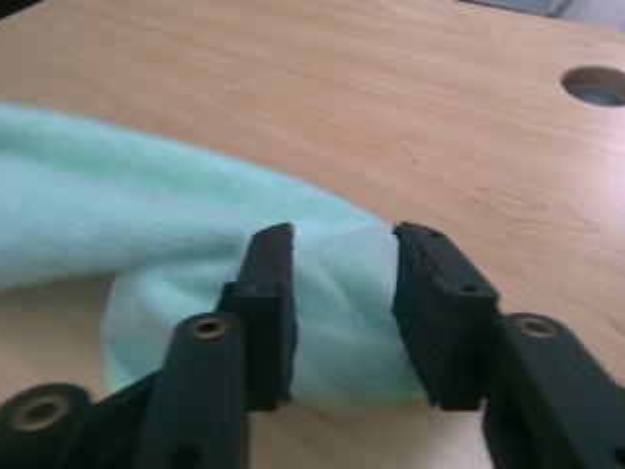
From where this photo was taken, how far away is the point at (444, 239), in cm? about 9.6 cm
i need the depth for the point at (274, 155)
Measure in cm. about 26.8 cm
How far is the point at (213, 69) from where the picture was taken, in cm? about 34.3 cm
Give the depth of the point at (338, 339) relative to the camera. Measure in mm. about 132 mm
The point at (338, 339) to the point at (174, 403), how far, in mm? about 84 mm
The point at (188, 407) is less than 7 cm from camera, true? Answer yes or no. yes
